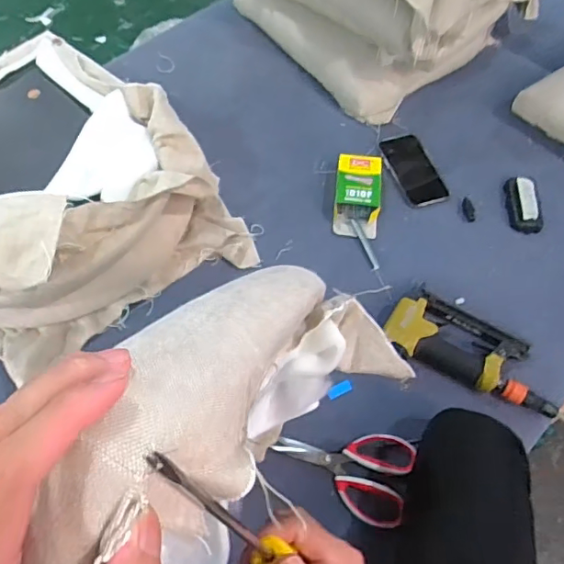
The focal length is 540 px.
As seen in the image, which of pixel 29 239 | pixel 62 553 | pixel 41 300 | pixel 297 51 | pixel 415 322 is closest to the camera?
pixel 62 553

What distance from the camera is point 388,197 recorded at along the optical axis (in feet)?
3.15

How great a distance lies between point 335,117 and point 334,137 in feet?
0.18

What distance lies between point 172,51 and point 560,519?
4.873 ft

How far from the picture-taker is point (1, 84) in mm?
895

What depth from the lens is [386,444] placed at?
0.73 meters

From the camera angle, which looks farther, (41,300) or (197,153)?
(197,153)

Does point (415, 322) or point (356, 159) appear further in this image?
point (356, 159)

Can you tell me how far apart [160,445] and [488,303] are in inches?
29.76

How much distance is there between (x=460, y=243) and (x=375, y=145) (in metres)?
0.26

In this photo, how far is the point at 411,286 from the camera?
84.8 centimetres

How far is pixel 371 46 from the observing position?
0.99 meters

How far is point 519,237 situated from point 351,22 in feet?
1.60

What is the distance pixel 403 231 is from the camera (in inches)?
36.22

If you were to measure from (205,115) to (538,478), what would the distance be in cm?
126.7

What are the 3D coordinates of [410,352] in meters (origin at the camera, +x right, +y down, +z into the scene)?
(0.184, 0.101, 0.773)

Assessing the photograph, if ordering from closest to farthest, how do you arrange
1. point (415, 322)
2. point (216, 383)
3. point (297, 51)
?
point (216, 383), point (415, 322), point (297, 51)

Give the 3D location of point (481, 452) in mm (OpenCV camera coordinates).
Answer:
(217, 185, 586)

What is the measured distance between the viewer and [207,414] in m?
0.23

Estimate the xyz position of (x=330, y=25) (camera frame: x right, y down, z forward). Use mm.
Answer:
(92, -488, 1024)

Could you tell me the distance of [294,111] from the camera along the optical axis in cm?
106.3

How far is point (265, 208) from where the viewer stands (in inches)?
37.49
